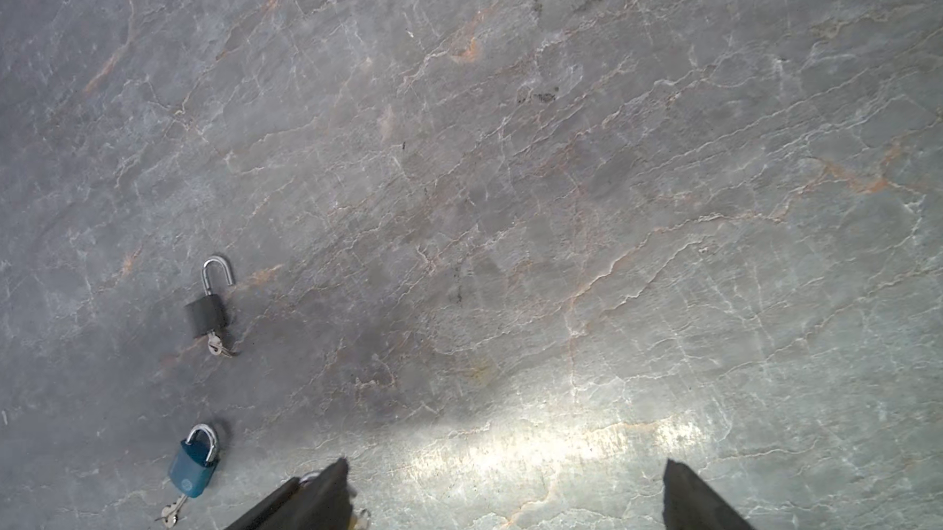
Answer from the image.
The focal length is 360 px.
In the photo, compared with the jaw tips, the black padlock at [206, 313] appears higher.
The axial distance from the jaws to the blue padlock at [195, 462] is 0.157 m.
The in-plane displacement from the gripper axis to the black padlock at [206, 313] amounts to 0.258 m to the left and 0.079 m down.
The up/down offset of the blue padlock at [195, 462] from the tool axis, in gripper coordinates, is 0.192 m down.
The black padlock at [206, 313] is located 0.341 m from the end effector's fingertips.
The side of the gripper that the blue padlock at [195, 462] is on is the left.
